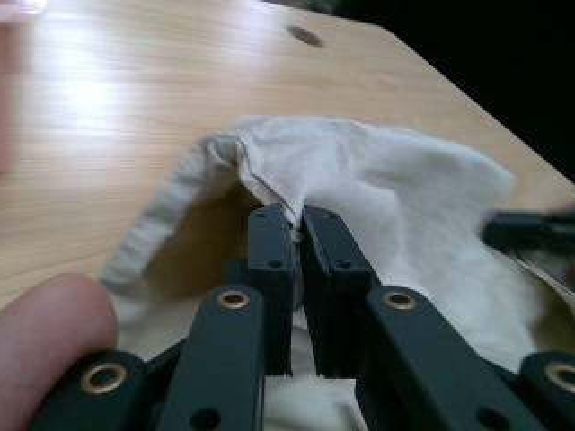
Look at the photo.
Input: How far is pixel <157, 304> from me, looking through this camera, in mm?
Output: Roughly 152 millimeters from the viewpoint.
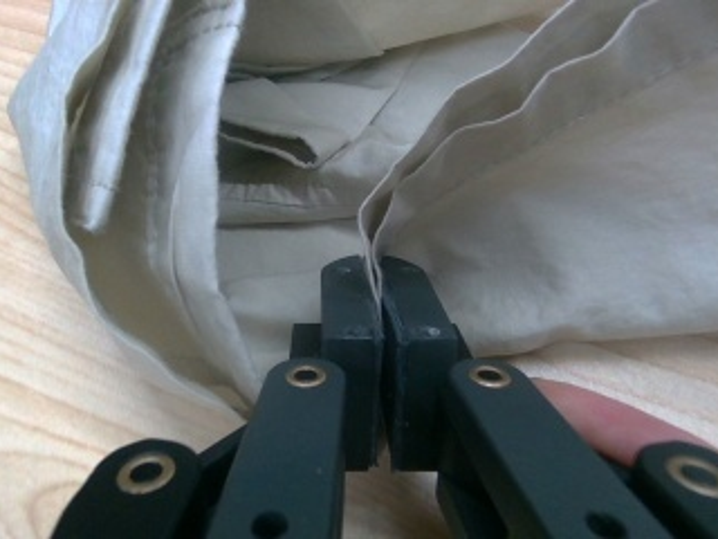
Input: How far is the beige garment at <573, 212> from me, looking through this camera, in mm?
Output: Roughly 106 millimeters from the viewpoint.
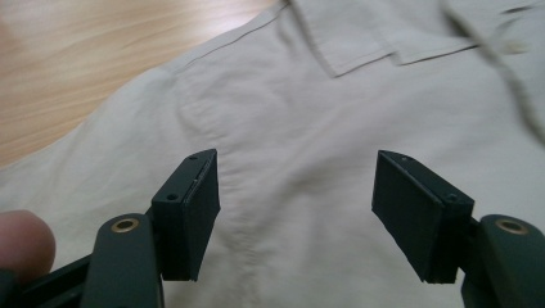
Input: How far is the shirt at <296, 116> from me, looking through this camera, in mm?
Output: Roughly 156 millimeters from the viewpoint.
